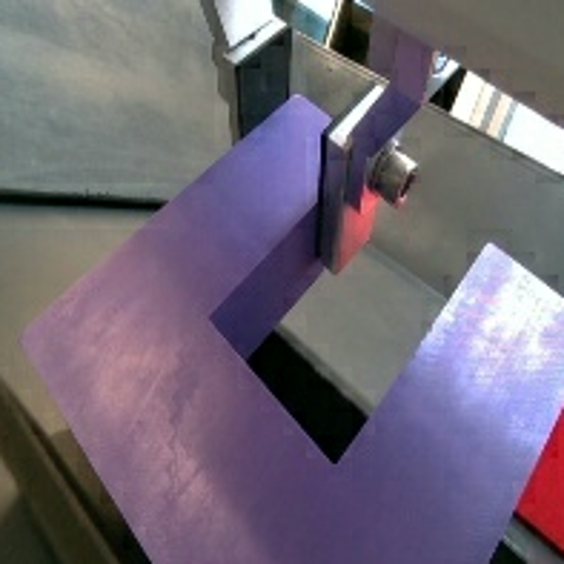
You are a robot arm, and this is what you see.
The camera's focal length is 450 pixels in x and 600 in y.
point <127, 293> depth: 15.0 cm
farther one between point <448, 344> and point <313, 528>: point <448, 344>
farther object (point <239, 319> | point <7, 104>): point <7, 104>
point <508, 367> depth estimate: 13.9 cm
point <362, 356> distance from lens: 29.9 cm
